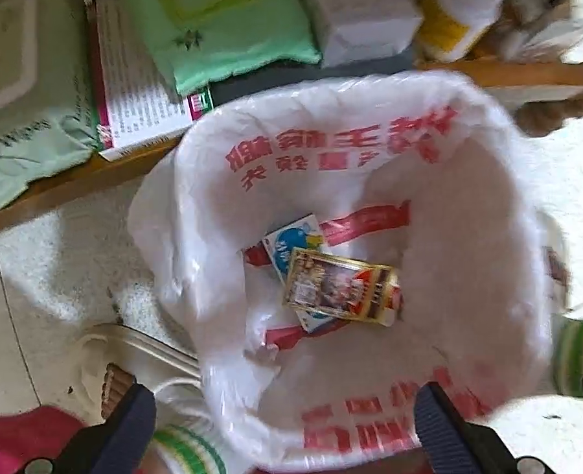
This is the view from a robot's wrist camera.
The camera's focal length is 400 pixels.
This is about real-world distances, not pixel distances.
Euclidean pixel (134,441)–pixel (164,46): 22 centimeters
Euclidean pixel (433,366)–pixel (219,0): 30 centimeters
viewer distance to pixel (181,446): 27 centimeters
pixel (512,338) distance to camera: 24 centimeters
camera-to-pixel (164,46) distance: 22 centimeters
